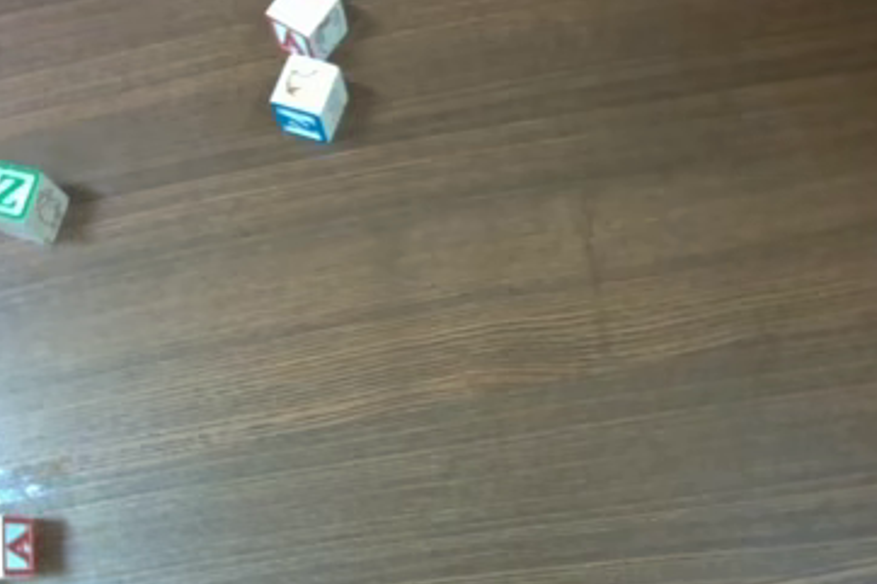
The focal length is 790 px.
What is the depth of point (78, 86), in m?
0.459
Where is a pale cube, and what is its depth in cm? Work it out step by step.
Position in the image: (311, 98)
Opposite edges: (297, 135), (321, 61)
Span in pixels = √((321 - 297)² + (135 - 61)²) = 78 px
Real span ≈ 4.1 cm
Depth = focal length × real span / span in pixels = 790 × 4.1 / 78 = 41.5 cm
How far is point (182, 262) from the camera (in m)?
0.431
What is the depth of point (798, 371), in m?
0.398
